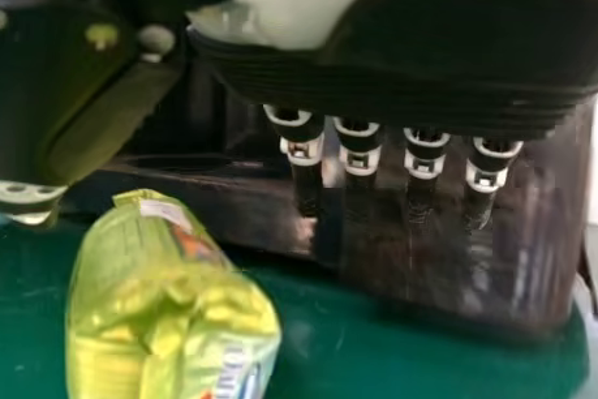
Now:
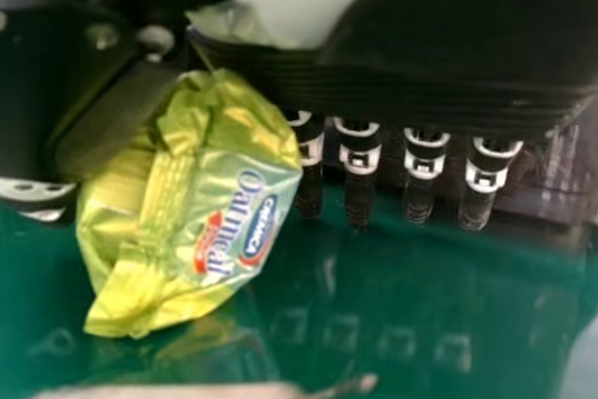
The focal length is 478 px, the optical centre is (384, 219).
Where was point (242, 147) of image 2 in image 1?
[222, 331]
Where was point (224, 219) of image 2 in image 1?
[214, 397]
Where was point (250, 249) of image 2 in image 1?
out of view
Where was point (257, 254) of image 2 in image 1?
out of view
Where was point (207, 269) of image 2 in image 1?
out of view
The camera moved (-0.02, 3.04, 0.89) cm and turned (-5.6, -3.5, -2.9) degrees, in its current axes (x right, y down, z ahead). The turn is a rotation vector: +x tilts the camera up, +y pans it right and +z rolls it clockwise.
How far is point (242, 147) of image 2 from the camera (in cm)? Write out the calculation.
Match in image 1: (222, 331)
Lens distortion: too large to triangulate
Depth by eye ≈ 10.2 cm
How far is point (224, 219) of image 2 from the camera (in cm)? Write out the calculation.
Match in image 1: (214, 397)
Lens distortion: too large to triangulate
Depth by eye ≈ 10.5 cm
